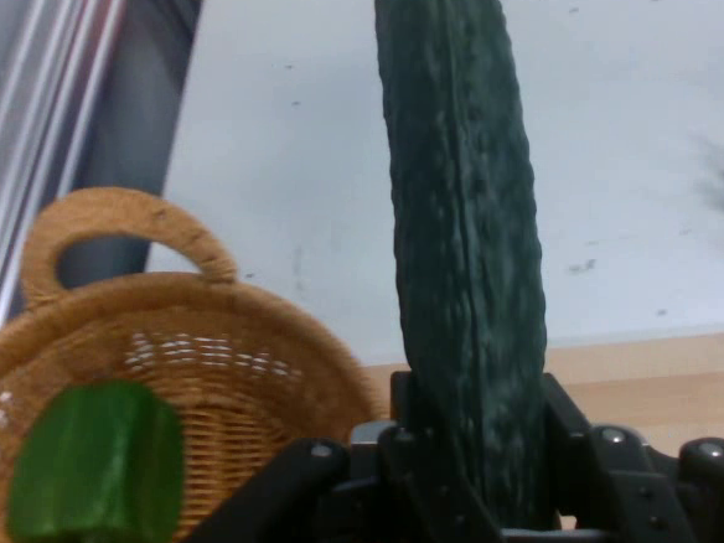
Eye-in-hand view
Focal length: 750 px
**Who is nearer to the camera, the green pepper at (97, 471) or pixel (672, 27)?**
The green pepper at (97, 471)

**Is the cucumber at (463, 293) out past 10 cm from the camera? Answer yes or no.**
Yes

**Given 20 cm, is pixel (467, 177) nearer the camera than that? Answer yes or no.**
Yes

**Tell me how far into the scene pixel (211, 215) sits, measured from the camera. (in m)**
0.486 m

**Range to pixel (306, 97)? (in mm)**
510 mm

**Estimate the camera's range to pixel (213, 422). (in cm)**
39.9 cm

